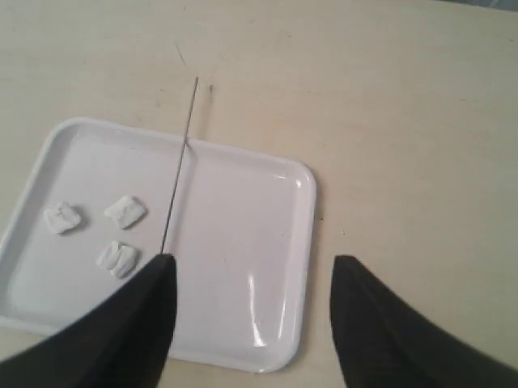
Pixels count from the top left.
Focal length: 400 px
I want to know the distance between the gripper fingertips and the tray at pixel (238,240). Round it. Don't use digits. twenty-six centimetres
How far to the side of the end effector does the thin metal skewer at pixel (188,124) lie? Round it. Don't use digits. seven centimetres to the left
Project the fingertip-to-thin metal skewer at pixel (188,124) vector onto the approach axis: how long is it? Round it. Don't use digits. thirty-one centimetres
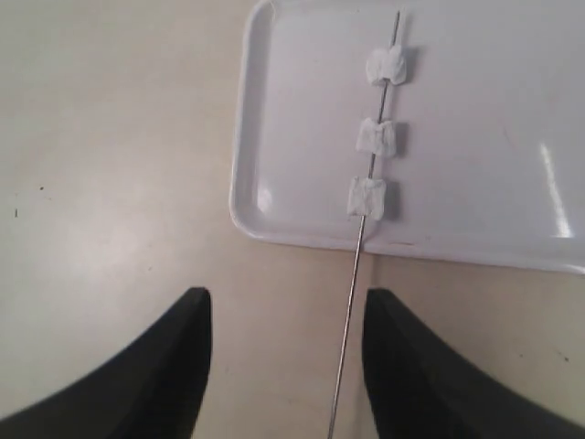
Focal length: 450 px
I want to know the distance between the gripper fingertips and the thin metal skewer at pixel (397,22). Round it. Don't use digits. twenty-seven centimetres
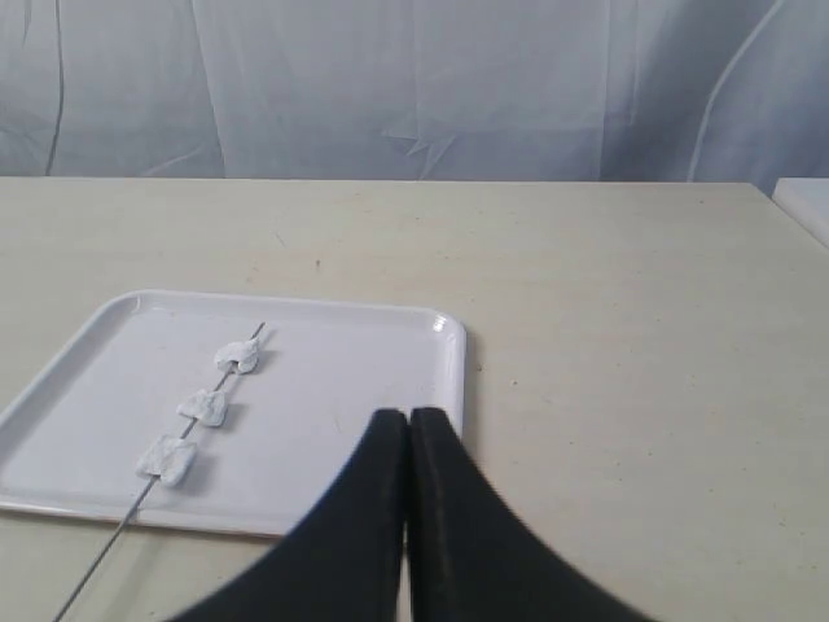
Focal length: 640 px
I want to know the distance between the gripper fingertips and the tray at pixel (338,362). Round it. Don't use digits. thirty-one centimetres
